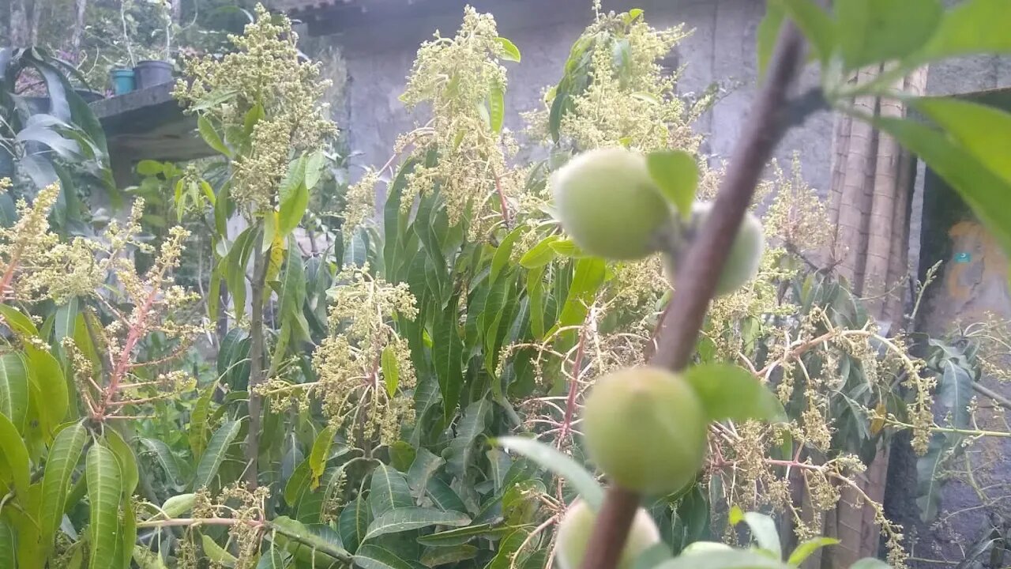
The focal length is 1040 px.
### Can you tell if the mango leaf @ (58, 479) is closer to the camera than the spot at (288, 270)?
yes

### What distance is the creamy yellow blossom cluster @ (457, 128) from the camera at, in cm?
138.6

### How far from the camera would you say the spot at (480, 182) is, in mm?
1372

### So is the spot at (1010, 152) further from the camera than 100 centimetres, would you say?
no

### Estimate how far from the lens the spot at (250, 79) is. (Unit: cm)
143.3

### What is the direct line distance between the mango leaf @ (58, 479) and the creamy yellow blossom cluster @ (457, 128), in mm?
659

